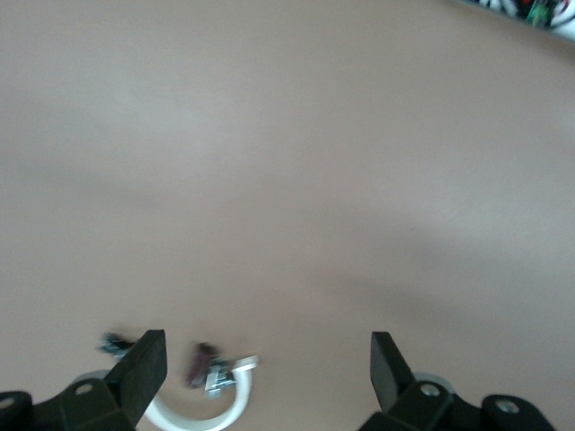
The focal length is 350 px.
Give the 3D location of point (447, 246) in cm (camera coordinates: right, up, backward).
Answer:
(23.0, -4.0, -50.7)

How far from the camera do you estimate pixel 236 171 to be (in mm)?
495

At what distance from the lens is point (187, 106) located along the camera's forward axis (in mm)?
483

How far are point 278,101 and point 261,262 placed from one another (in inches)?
9.04

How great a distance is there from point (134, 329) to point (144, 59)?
1.293ft

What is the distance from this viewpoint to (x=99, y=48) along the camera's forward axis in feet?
1.55

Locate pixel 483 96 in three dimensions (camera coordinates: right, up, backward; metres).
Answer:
(0.267, 0.170, -0.477)

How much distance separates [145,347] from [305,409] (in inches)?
19.11

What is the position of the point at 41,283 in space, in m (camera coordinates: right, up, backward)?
(-0.375, -0.096, -0.520)

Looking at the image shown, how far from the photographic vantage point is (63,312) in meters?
0.53

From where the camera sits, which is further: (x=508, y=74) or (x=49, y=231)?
(x=49, y=231)

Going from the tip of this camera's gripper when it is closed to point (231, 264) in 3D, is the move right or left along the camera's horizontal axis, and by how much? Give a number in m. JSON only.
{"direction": "left", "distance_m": 0.077}

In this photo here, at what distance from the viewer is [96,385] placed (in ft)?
0.36

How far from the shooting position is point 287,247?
50.9 centimetres

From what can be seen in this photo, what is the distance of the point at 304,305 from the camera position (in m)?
0.52

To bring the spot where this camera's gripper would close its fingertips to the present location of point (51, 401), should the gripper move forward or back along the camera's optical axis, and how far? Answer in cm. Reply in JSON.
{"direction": "back", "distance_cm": 5.7}

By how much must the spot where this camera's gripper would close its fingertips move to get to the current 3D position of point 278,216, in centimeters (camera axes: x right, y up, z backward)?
(-0.6, 6.6, -33.9)

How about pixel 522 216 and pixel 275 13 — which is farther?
pixel 522 216

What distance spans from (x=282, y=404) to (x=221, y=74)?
50.2 cm

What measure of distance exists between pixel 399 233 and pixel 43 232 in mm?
522

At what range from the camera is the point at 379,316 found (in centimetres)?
52.2

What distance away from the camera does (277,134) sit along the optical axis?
0.49 meters

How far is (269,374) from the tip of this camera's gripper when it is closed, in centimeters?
41.4

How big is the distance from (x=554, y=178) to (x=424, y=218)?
19.2 centimetres
